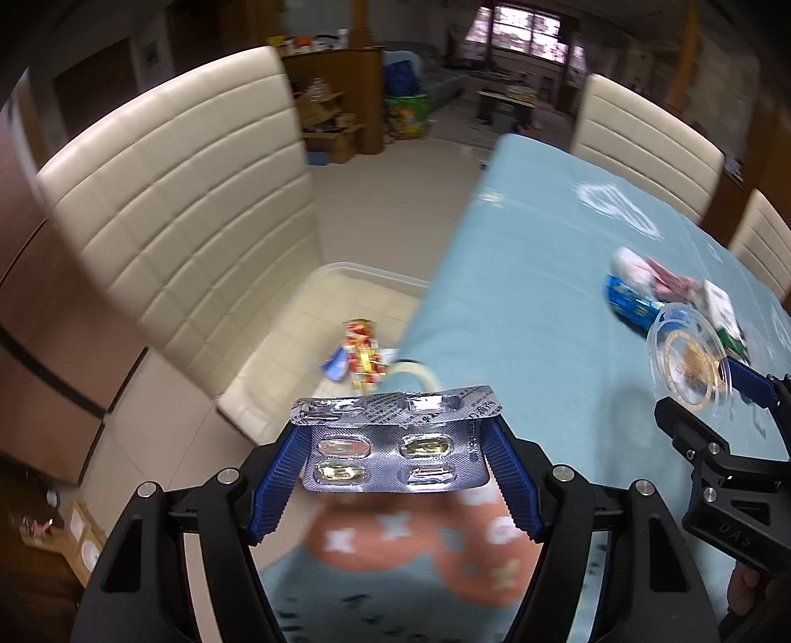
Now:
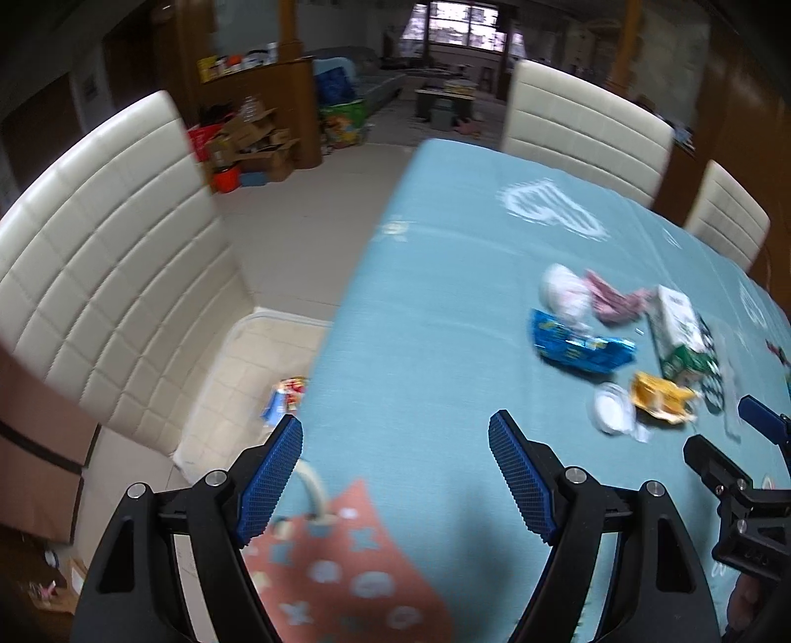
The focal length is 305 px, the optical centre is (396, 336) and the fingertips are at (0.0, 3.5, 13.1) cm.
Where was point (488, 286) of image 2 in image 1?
[571, 253]
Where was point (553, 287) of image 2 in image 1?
[623, 261]
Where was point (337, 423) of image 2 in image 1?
[451, 333]
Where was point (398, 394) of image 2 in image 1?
[503, 319]
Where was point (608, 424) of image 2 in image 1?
[667, 376]
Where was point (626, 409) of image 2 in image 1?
[679, 370]
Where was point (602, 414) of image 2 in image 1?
[662, 370]
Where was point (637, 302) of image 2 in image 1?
[688, 287]
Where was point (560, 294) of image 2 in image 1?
[629, 267]
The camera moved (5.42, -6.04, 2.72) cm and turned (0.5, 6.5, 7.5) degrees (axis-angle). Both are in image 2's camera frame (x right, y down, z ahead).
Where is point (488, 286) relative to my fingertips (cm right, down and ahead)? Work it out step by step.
Match in image 1: (571, 253)
Lens distortion: too large to triangulate
Depth by eye ≈ 26.5 cm
Right of the camera ≈ 8.4 cm
Down from the camera ≈ -4.5 cm
Offset = (right, down, depth) - fingertips = (8.4, -4.5, 26.5) - (0.0, 3.5, 13.1) = (8.4, -8.0, 13.4) cm
Would the fingertips close on that exact spot? no
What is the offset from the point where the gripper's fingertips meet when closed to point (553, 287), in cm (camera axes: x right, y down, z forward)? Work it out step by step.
Match in image 1: (623, 261)
Lens distortion: too large to triangulate
Depth by eye ≈ 24.1 cm
Right of the camera ≈ 13.9 cm
Down from the camera ≈ -4.3 cm
Offset = (right, down, depth) - fingertips = (13.9, -4.3, 24.1) - (0.0, 3.5, 13.1) = (13.9, -7.8, 11.0) cm
Would the fingertips close on that exact spot? no
